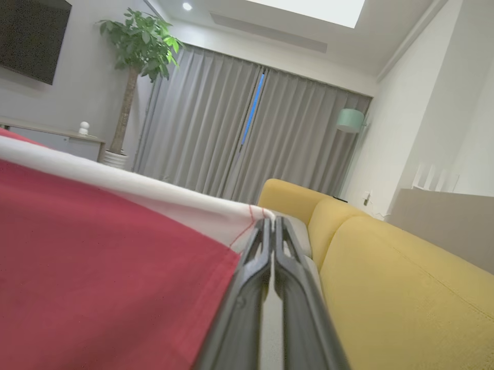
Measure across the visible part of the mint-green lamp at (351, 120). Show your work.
True size ~ 28.1 cm
Endpoints: (338, 117), (362, 124)
Size in the image = sqrt((362 - 338)**2 + (124 - 117)**2) = 25 px
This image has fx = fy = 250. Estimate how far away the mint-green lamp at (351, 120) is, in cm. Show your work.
Depth = focal length * true size / size in the image = 250 * 28.1 / 25 = 281.0 cm
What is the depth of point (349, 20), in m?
2.411
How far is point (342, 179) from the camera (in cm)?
340.6
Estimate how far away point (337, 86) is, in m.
3.245
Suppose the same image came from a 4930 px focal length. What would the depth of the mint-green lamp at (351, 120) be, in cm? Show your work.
Depth = focal length * true size / size in the image = 4930 * 28.1 / 25 = 5541.3 cm
